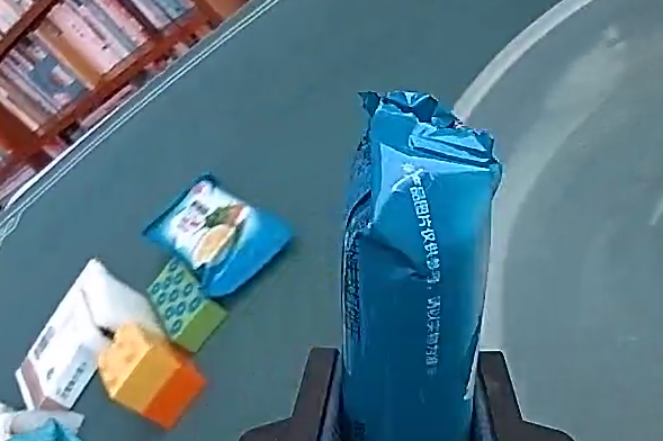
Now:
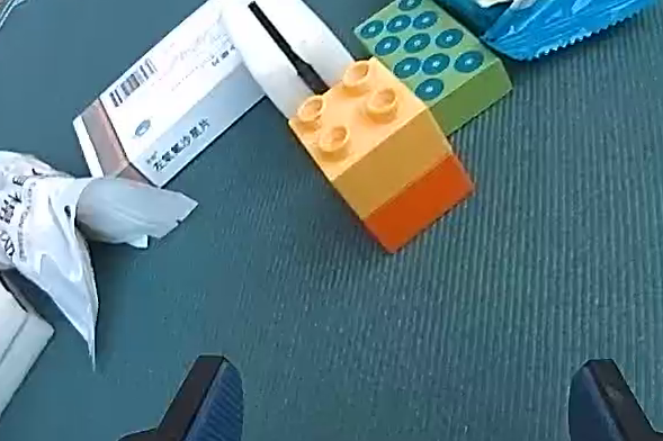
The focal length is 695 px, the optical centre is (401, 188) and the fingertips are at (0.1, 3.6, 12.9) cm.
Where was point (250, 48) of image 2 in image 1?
[96, 309]
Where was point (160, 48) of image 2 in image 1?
[56, 314]
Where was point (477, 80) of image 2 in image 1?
[201, 313]
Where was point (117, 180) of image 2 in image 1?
[40, 410]
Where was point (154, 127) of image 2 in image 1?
[56, 372]
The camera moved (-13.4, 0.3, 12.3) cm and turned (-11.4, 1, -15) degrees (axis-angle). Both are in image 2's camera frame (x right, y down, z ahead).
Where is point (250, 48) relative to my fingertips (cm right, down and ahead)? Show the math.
In image 1: (96, 309)
Lens distortion: too large to triangulate
Depth ≈ 21.3 cm
Right of the camera ≈ -4.8 cm
Down from the camera ≈ -4.4 cm
Offset = (right, down, depth) − fingertips = (-4.8, -4.4, 21.3) − (0.1, 3.6, 12.9) = (-4.9, -8.0, 8.4) cm
Between the fingers? no
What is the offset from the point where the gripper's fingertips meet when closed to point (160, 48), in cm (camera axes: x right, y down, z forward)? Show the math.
In image 1: (56, 314)
Lens distortion: too large to triangulate
Depth ≈ 29.6 cm
Right of the camera ≈ -10.9 cm
Down from the camera ≈ -6.3 cm
Offset = (right, down, depth) − fingertips = (-10.9, -6.3, 29.6) − (0.1, 3.6, 12.9) = (-11.0, -9.9, 16.7) cm
Between the fingers? no
